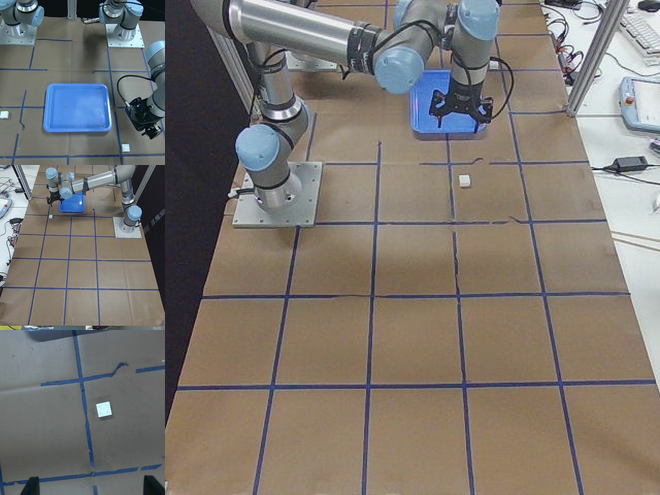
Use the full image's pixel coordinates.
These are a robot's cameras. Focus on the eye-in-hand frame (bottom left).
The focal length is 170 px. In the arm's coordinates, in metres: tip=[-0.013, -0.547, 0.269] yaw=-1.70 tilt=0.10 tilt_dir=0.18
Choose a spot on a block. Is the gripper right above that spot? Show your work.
Block: at (104, 409)
Where the gripper would land: (86, 442)
Error right in the picture ~ 0.044 m
Error up in the picture ~ 0.082 m
Picture right, in the arm's axes = (cos(yaw), sin(yaw)) = (cos(-1.70), sin(-1.70)) = (-0.129, -0.992)
Picture up, in the arm's axes = (-sin(yaw), cos(yaw)) = (0.992, -0.129)
Move = error right * picture right + error up * picture up = 0.044 * (-0.129, -0.992) + 0.082 * (0.992, -0.129) = (0.076, -0.054) m
Goal = tip + move = (-0.013, -0.547) + (0.076, -0.054) = (0.063, -0.601) m
Length of the move = sqrt(0.076**2 + (-0.054)**2) = 0.093 m
Lined up (within 0.02 m)? 0.093 >= 0.02, so no
